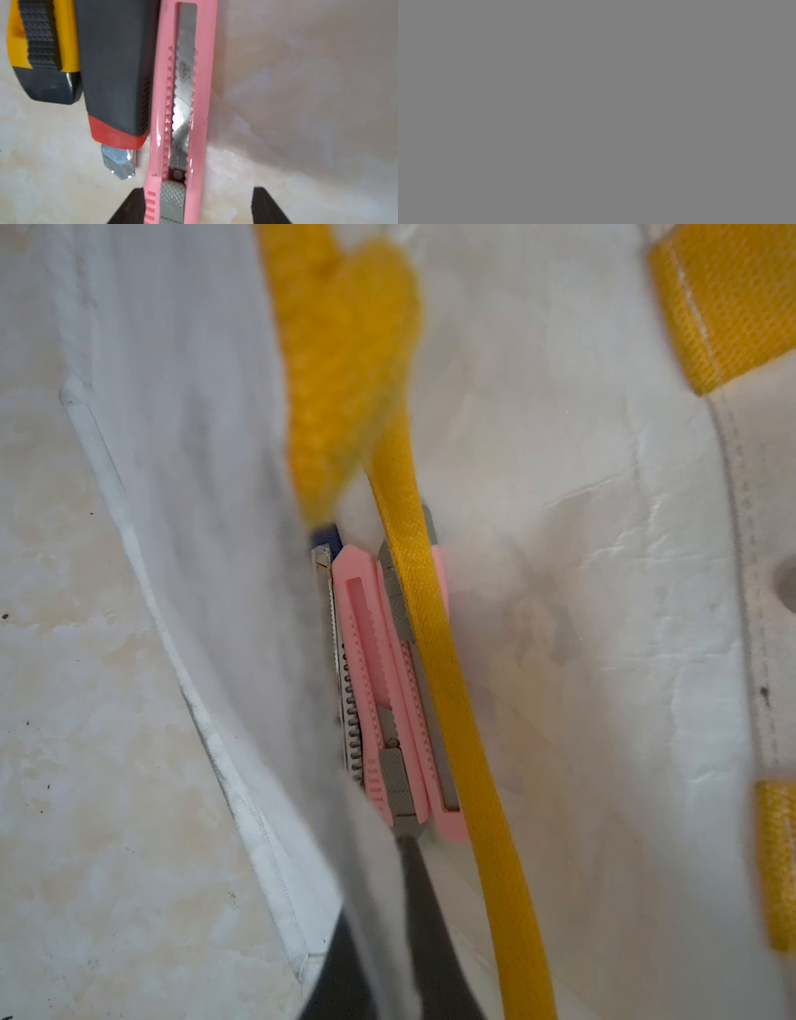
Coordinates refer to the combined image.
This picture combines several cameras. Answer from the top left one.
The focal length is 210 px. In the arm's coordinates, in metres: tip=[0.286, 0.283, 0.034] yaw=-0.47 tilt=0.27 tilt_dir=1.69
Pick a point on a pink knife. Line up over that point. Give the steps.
Pink knife: pixel (180, 87)
Going straight down, the gripper lands at: (202, 187)
Offset right in the image ≈ -0.012 m
Offset up in the image ≈ 0.046 m
Image right, in the arm's axes = (cos(yaw), sin(yaw)) = (cos(-0.47), sin(-0.47)) = (0.892, -0.453)
Image up, in the arm's axes = (-sin(yaw), cos(yaw)) = (0.453, 0.892)
Move = offset right × image right + offset up × image up = -0.012 × (0.892, -0.453) + 0.046 × (0.453, 0.892) = (0.010, 0.046) m
Target = tip + move = (0.286, 0.283) + (0.010, 0.046) = (0.296, 0.329) m
Length of the move = √(0.010² + 0.046²) = 0.047 m
Lined up to begin with (within 0.02 m)? 0.047 ≥ 0.02, so no
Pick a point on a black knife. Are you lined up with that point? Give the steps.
Black knife: pixel (116, 35)
Going straight down, the gripper lands at: (202, 187)
Offset right in the image ≈ -0.038 m
Offset up in the image ≈ 0.070 m
Image right, in the arm's axes = (cos(yaw), sin(yaw)) = (cos(-0.47), sin(-0.47)) = (0.892, -0.453)
Image up, in the arm's axes = (-sin(yaw), cos(yaw)) = (0.453, 0.892)
Move = offset right × image right + offset up × image up = -0.038 × (0.892, -0.453) + 0.070 × (0.453, 0.892) = (-0.002, 0.080) m
Target = tip + move = (0.286, 0.283) + (-0.002, 0.080) = (0.284, 0.363) m
Length of the move = √((-0.002)² + 0.080²) = 0.080 m
Lined up (within 0.02 m)? 0.080 ≥ 0.02, so no
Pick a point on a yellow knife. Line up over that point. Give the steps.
Yellow knife: pixel (45, 3)
Going straight down, the gripper lands at: (202, 187)
Offset right in the image ≈ -0.068 m
Offset up in the image ≈ 0.082 m
Image right, in the arm's axes = (cos(yaw), sin(yaw)) = (cos(-0.47), sin(-0.47)) = (0.892, -0.453)
Image up, in the arm's axes = (-sin(yaw), cos(yaw)) = (0.453, 0.892)
Move = offset right × image right + offset up × image up = -0.068 × (0.892, -0.453) + 0.082 × (0.453, 0.892) = (-0.024, 0.104) m
Target = tip + move = (0.286, 0.283) + (-0.024, 0.104) = (0.262, 0.387) m
Length of the move = √((-0.024)² + 0.104²) = 0.107 m
Lined up to begin with (within 0.02 m)? 0.107 ≥ 0.02, so no
